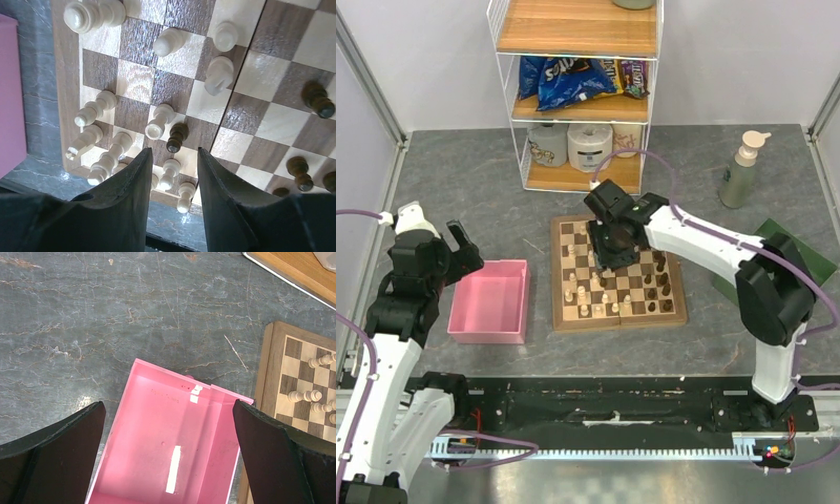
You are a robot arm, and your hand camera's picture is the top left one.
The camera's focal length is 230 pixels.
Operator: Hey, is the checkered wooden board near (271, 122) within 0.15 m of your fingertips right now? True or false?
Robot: true
